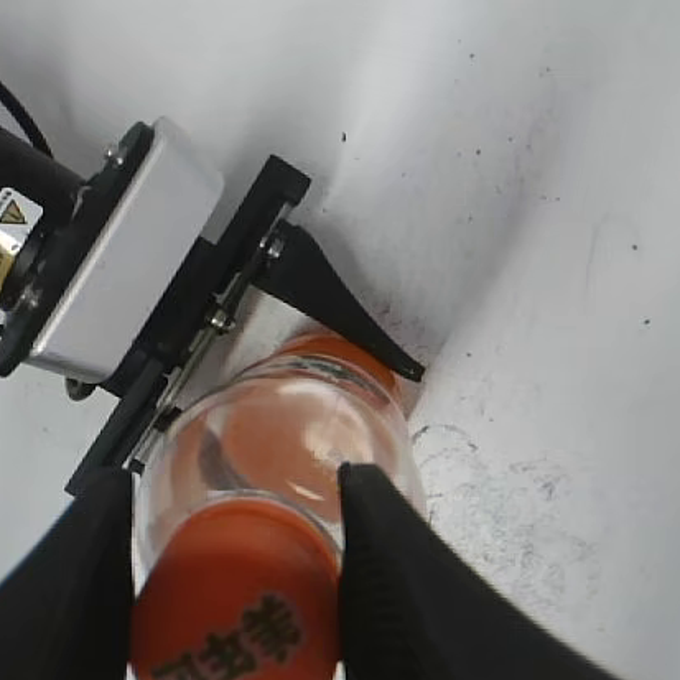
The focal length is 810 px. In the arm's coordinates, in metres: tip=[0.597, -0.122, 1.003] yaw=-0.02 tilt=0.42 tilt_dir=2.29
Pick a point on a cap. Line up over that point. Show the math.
Cap: at (236, 626)
Going straight down, the gripper lands at: (239, 534)
Gap right in the picture ≈ 0.004 m
Gap up in the picture ≈ -0.007 m
Picture right, in the arm's axes = (cos(yaw), sin(yaw)) = (cos(-0.02), sin(-0.02)) = (1.000, -0.020)
Picture up, in the arm's axes = (-sin(yaw), cos(yaw)) = (0.020, 1.000)
Move = gap right * picture right + gap up * picture up = 0.004 * (1.000, -0.020) + (-0.007) * (0.020, 1.000) = (0.004, -0.007) m
Goal = tip + move = (0.597, -0.122) + (0.004, -0.007) = (0.601, -0.129) m
Distance to move = sqrt(0.004^2 + (-0.007)^2) = 0.008 m
Lined up to begin with (within 0.02 m)? 0.008 < 0.02, so yes
